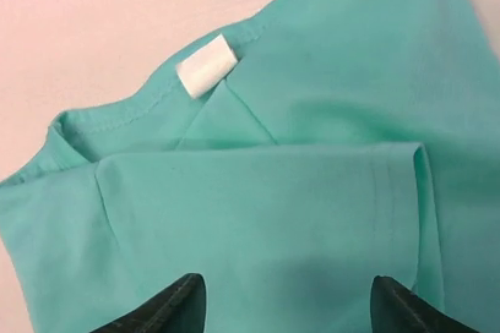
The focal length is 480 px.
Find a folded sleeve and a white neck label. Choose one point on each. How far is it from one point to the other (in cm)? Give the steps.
Folded sleeve: at (266, 231), depth ≈ 20.5 cm
White neck label: at (205, 64), depth ≈ 21.6 cm
Difference across the image ≈ 8.0 cm
Depth difference = 21.6 − 20.5 = 1.1 cm
Total distance = √(difference across the image² + depth difference²) = √(8.0² + 1.1²) = 8.1 cm
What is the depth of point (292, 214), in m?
0.20
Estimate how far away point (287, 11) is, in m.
0.20
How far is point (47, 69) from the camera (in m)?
0.25
